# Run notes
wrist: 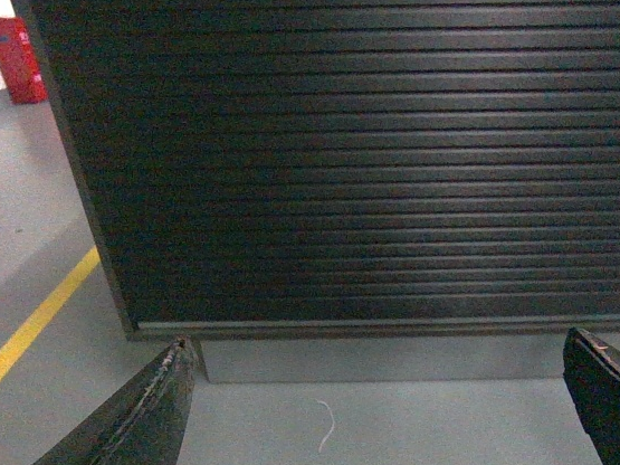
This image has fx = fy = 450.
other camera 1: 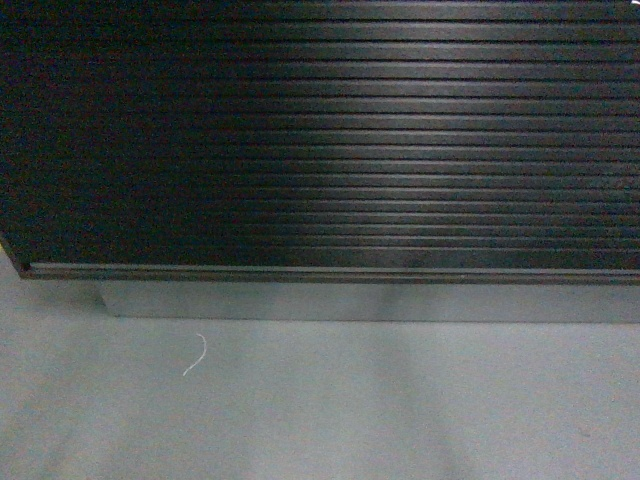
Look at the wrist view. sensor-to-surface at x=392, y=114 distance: 55 centimeters
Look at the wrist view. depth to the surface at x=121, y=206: 61 centimeters
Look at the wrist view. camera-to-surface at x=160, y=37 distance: 52 centimeters
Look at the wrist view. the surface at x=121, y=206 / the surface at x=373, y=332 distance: 41 centimeters
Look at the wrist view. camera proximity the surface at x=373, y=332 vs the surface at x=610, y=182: The surface at x=610, y=182
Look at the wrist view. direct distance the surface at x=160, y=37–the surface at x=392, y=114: 28 centimeters
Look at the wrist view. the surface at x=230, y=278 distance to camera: 66 centimeters
